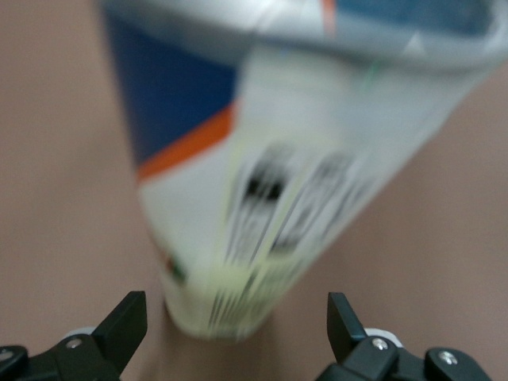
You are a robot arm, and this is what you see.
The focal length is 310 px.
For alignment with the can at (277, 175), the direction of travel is right.
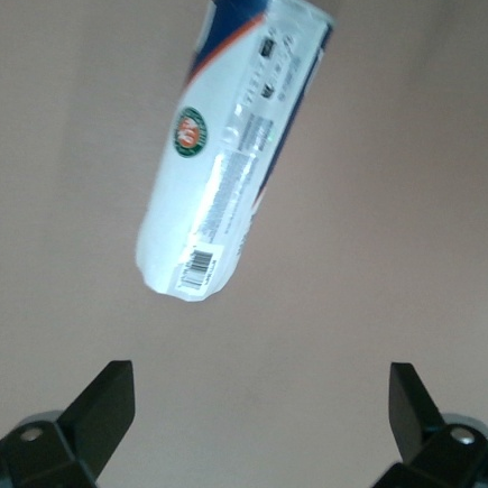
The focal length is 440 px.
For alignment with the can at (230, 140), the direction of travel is left.
